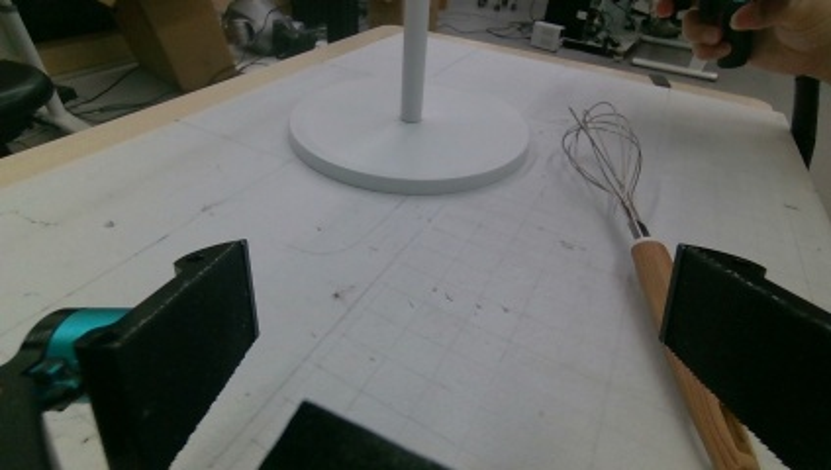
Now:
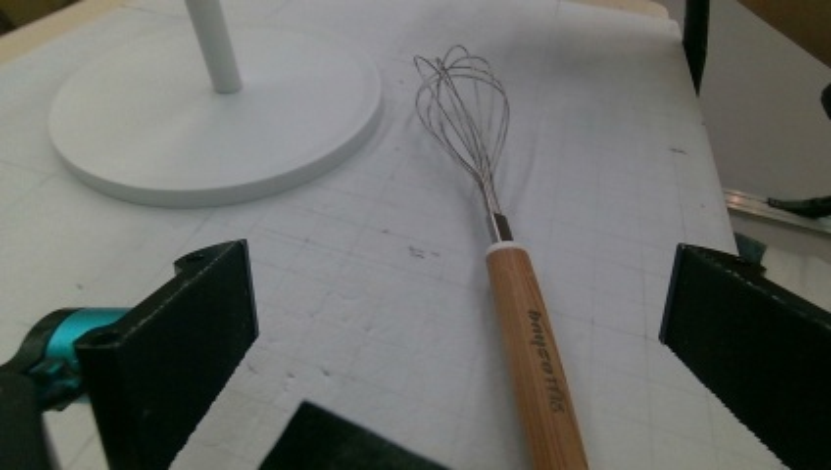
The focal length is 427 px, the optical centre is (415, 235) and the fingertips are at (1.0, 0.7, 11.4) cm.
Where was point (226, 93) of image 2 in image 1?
[410, 122]
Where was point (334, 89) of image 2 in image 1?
[493, 128]
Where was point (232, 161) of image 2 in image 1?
[421, 165]
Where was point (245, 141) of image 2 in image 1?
[430, 154]
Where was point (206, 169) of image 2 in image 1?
[403, 168]
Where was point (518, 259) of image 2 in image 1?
[661, 249]
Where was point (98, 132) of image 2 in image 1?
[324, 135]
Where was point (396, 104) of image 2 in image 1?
[539, 146]
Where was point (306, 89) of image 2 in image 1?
[471, 126]
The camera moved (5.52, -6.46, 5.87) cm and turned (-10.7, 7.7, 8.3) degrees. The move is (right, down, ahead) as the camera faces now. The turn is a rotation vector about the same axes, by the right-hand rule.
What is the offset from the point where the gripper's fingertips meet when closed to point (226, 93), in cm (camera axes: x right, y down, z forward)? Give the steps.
In image 1: (410, 122)
Lens distortion: small
Without the rotation = (410, 122) rotated by (10.7, -7.7, -8.3) degrees = (326, 36)
Parallax in x = 326 − 226 = 100 px
Pixels from centre = 326 − 415 = -89 px
Depth = (focal length × move right − pixels from centre × move ahead) / parallax = (427 × 5.52 − (-89) × 5.87) / 100 = (2357.04 − (-522.43)) / 100 = 2879.47 / 100 = 28.8 cm
Right of the camera ≈ -12.9 cm
Down from the camera ≈ -9.7 cm
From the fingertips = (right, down, depth) − fingertips = (-12.9, -9.7, 28.8) − (1.0, 0.7, 11.4) = (-13.9, -10.4, 17.4) cm
Would closing now pinch that exact spot? no
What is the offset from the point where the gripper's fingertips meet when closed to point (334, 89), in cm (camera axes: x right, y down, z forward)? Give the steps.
In image 1: (493, 128)
Lens distortion: small
Without the rotation = (493, 128) rotated by (10.7, -7.7, -8.3) degrees = (415, 33)
Parallax in x = 415 − 334 = 81 px
Pixels from centre = 415 − 415 = 0 px
Depth = (focal length × move right − pixels from centre × move ahead) / parallax = (427 × 5.52 − 0 × 5.87) / 81 = (2357.04 − 0) / 81 = 2357.04 / 81 = 29.1 cm
Right of the camera = (x − centre x) × depth / focal length = (334 − 415) × 29.1 / 427 = -5.5 cm
Down from the camera = (y − centre y) × depth / focal length = (89 − 235) × 29.1 / 427 = -9.9 cm
From the fingertips = (right, down, depth) − fingertips = (-5.5, -9.9, 29.1) − (1.0, 0.7, 11.4) = (-6.5, -10.6, 17.7) cm
Would closing now pinch that exact spot? no
